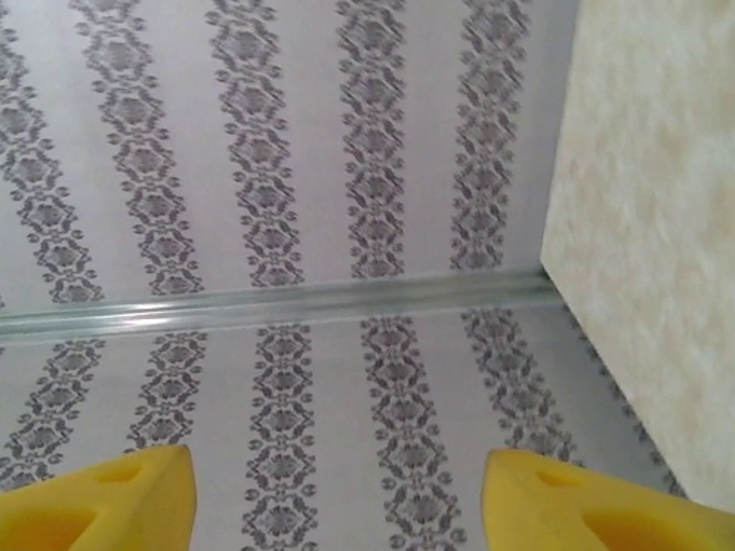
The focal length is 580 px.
Seen from the camera, the point at 720,534 lies at a depth of 6.7 centimeters.
From where the picture was taken, the point at 52,408 is about 66.0 centimeters away.
The camera sees the point at 364,96 at a depth of 64.9 centimeters.
From the lens, the point at 145,214 is about 70.2 centimeters away.
The estimated depth of the point at 573,182 from the camera is 63.3 centimeters.
